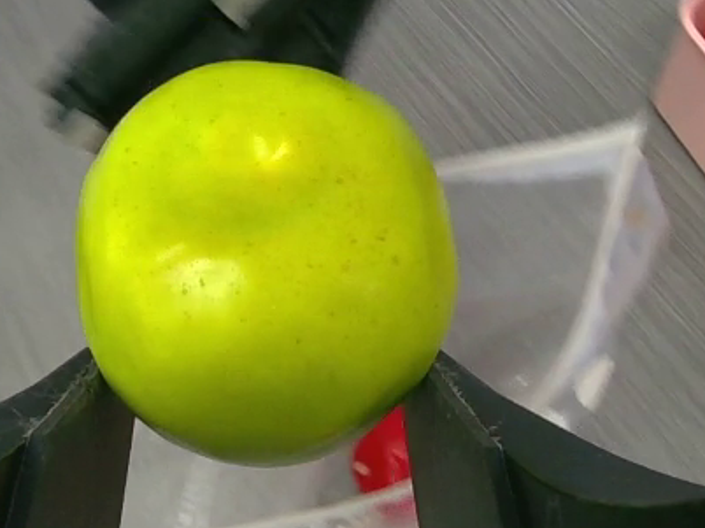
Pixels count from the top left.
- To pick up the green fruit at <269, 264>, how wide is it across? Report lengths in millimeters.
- about 60 millimeters
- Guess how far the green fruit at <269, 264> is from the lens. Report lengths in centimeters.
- about 9.8 centimeters
